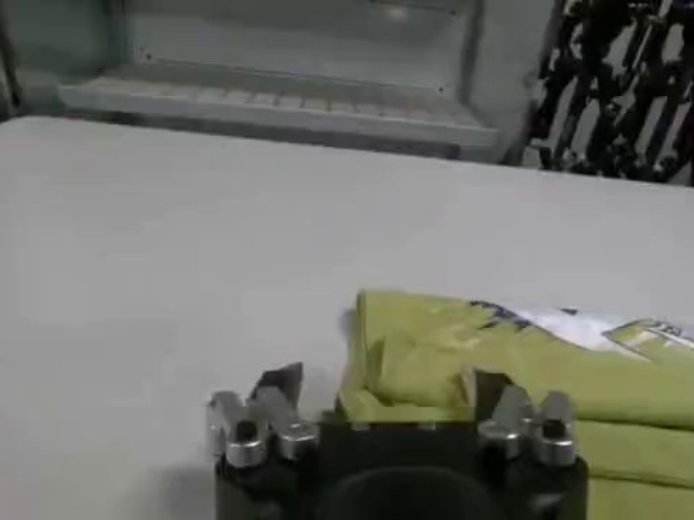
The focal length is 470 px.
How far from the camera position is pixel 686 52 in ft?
3.606

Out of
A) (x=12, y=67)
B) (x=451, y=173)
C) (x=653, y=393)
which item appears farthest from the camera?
(x=12, y=67)

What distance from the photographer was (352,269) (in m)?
0.357

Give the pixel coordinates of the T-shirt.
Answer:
[540, 382]

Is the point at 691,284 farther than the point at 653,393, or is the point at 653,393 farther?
the point at 691,284

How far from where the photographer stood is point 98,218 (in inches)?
15.19

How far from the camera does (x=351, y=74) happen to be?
1.241 meters

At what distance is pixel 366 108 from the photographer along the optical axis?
1.010 metres

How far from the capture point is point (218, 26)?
119.6 centimetres

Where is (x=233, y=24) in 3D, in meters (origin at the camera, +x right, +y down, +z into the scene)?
(-0.290, -0.603, 1.194)

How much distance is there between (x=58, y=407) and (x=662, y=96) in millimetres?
1369

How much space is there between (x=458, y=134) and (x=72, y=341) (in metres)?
0.866

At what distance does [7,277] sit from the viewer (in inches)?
12.13

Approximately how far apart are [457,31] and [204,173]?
98.0 cm

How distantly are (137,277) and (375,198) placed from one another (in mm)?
238

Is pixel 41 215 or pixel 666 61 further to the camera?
pixel 666 61

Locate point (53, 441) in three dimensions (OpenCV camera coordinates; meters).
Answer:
(-0.132, 0.081, 0.209)

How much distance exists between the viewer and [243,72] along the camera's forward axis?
3.939ft
